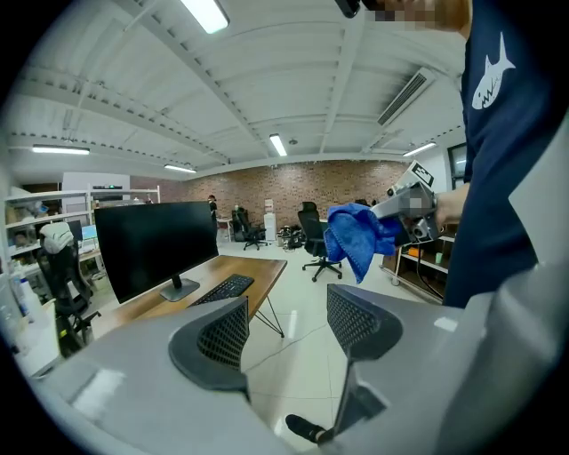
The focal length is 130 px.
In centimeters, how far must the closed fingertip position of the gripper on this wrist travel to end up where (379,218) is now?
17.4

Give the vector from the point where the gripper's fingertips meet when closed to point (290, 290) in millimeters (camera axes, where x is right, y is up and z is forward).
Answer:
(51, -814, 1554)

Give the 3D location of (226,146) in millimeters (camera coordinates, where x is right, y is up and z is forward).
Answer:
(-1658, 2189, 3261)

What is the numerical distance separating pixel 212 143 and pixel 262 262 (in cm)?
363.1

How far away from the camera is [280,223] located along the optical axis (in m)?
4.331

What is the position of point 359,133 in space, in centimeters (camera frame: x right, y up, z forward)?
(185.0, 228.1, 274.4)

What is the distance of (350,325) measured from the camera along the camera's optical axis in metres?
0.066

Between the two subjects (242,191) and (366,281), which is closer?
(366,281)

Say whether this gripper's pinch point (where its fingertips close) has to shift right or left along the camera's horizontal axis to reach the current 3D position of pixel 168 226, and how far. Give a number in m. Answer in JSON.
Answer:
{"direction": "left", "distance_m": 0.551}

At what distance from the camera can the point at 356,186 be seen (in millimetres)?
4016

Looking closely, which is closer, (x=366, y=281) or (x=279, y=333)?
(x=279, y=333)

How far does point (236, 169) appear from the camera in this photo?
4300 millimetres

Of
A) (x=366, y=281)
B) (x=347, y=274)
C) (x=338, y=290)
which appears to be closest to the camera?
(x=338, y=290)

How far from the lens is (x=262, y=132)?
2.808 metres

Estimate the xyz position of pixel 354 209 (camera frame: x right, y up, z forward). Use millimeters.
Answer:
(110, 25, 202)

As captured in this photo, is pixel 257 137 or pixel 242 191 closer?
pixel 257 137

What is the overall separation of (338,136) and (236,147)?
281.7cm

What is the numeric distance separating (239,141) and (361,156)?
3734 mm

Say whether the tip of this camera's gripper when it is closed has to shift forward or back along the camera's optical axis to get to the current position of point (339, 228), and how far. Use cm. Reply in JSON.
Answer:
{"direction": "forward", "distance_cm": 8.4}

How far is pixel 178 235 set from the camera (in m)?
0.555

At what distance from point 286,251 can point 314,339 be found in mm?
2271

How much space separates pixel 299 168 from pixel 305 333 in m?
4.247

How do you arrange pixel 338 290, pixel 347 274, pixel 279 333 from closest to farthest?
pixel 338 290 < pixel 279 333 < pixel 347 274

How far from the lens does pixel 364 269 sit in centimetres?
17.2

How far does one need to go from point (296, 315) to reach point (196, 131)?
378.3cm

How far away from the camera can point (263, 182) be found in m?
4.323

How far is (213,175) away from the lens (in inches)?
176.36
